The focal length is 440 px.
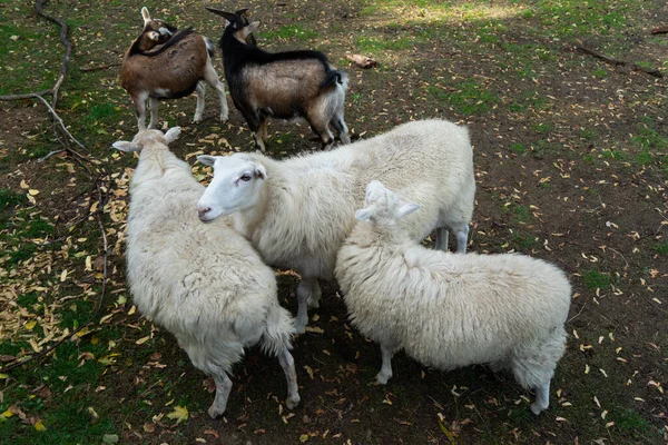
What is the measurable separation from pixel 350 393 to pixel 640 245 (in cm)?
407

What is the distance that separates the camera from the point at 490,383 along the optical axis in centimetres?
385

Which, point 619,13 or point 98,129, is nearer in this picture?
point 98,129

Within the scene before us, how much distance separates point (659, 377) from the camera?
157 inches

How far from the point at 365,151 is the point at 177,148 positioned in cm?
367

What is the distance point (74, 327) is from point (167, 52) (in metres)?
4.04

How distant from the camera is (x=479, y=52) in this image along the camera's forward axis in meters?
9.29

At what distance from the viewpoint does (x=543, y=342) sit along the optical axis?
3264mm

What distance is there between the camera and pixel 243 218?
367 cm

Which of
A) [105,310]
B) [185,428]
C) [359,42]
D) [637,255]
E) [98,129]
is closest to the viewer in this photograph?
[185,428]

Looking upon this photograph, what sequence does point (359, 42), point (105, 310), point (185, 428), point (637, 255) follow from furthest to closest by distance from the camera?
point (359, 42)
point (637, 255)
point (105, 310)
point (185, 428)

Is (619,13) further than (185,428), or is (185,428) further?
(619,13)

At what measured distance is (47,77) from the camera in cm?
796

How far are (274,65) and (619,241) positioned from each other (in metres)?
4.86

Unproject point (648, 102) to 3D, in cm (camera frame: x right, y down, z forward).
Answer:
(569, -216, 789)

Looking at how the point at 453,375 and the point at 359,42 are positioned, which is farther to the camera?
the point at 359,42

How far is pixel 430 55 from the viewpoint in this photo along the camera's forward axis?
9.19 meters

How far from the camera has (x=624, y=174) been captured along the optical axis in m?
6.34

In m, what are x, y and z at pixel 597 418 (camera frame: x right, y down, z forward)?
(2.21, 1.65, 3.66)

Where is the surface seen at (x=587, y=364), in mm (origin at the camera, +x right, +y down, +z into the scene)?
(2347, 1315, 4043)

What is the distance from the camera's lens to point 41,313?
4.26m

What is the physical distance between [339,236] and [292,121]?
2.71 meters

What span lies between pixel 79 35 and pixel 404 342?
9.93 meters
